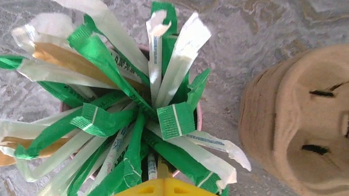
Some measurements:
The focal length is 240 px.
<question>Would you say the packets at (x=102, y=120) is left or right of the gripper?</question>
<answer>I'm going with left.</answer>
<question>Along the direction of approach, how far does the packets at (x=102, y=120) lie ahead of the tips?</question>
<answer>About 2.7 cm, forward only.</answer>
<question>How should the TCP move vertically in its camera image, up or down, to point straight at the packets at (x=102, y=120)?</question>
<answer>Up, in its own frame.</answer>
